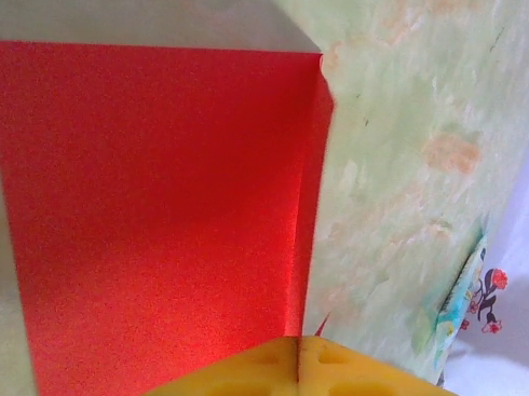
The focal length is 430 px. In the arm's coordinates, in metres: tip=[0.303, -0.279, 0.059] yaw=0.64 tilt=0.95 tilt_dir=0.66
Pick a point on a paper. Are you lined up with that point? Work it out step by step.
Paper: pixel (154, 233)
Where the gripper would land if lowered straight down: (173, 262)
Offset right in the picture ≈ -0.004 m
Offset up in the picture ≈ 0.011 m
Picture right, in the arm's axes = (cos(yaw), sin(yaw)) = (cos(0.64), sin(0.64)) = (0.802, 0.597)
Picture up, in the arm's axes = (-sin(yaw), cos(yaw)) = (-0.597, 0.802)
Move = offset right · picture right + offset up · picture up = -0.004 · (0.802, 0.597) + 0.011 · (-0.597, 0.802) = (-0.010, 0.006) m
Target = tip + move = (0.303, -0.279) + (-0.010, 0.006) = (0.293, -0.273) m
Length of the move = √((-0.010)² + 0.006²) = 0.012 m
Lined up (within 0.02 m)? 0.012 < 0.02, so yes
